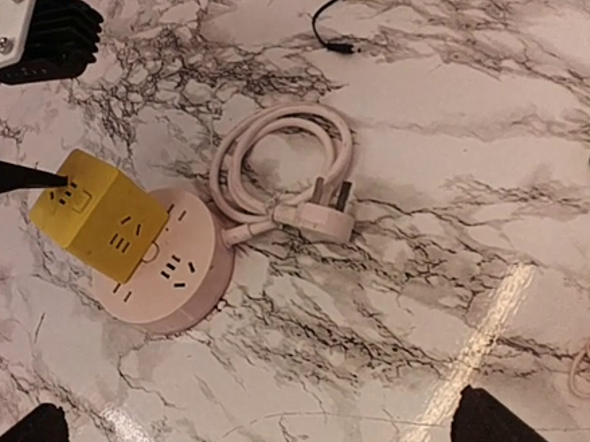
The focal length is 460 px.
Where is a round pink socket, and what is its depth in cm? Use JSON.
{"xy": [178, 276], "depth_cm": 29.0}
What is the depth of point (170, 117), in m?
0.41
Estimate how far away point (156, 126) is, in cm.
41.7
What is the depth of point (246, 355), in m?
0.28
